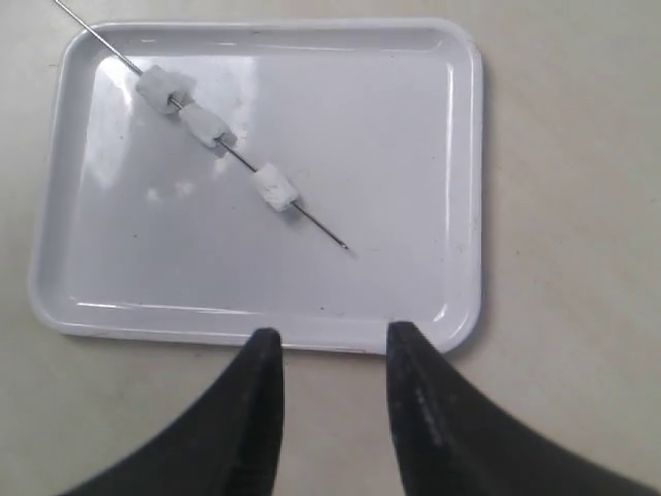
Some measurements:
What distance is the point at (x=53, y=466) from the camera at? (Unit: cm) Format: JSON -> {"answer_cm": 29.5}
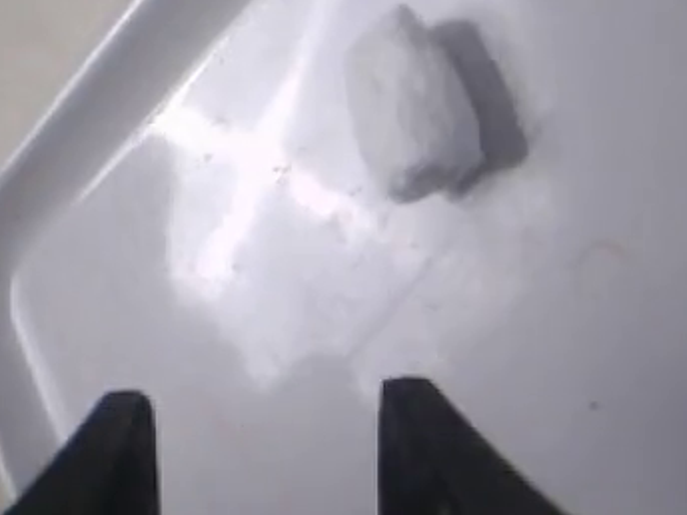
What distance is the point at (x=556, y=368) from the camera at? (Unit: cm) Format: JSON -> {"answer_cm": 15.5}
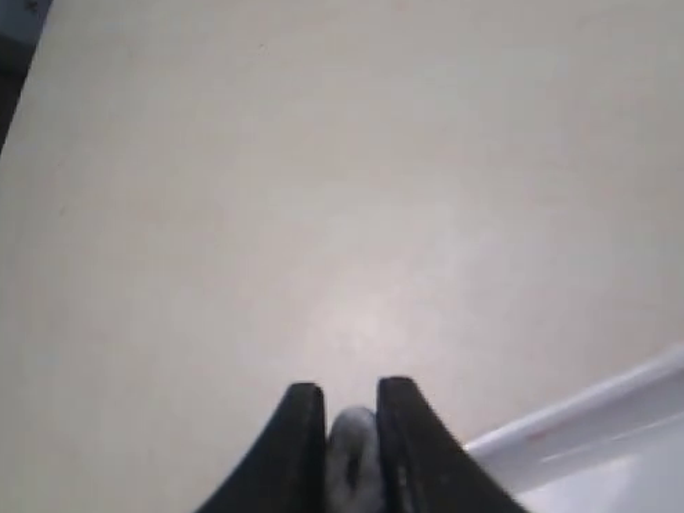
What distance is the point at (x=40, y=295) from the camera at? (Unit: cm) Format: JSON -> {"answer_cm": 55.0}
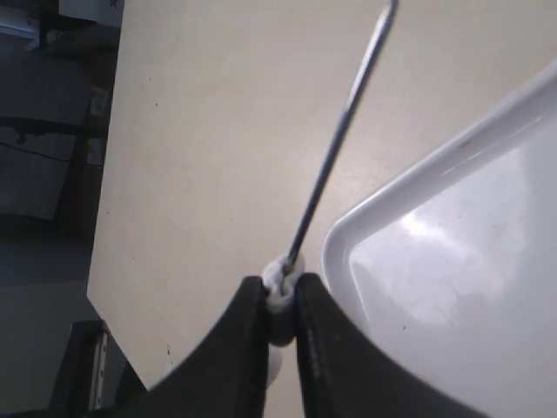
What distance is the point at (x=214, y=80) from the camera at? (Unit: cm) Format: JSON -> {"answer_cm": 45.7}
